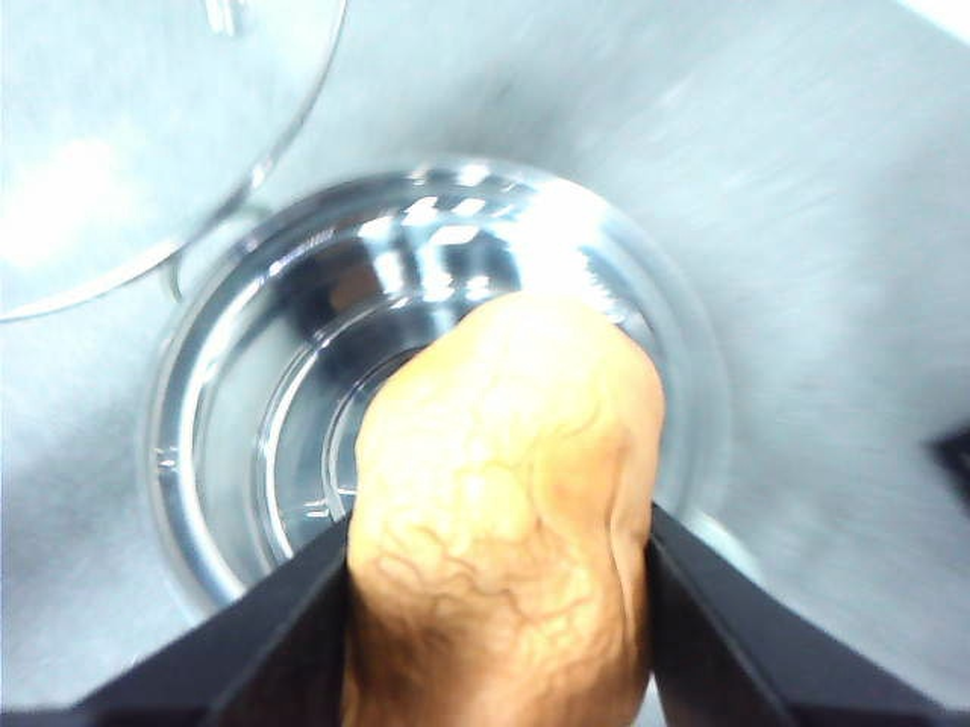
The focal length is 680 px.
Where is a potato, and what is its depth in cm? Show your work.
Position in the image: (508, 485)
Edges: (354, 504), (651, 523)
Size in pixels = sqrt((651 - 354)^2 + (523 - 504)^2) = 298 px
Physical size ≈ 4.6 cm
Distance = focal length * physical size / size in pixels = 680 * 4.6 / 298 = 10.5 cm
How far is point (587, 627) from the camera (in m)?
0.09
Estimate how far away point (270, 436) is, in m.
0.37
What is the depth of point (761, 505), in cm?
39.9
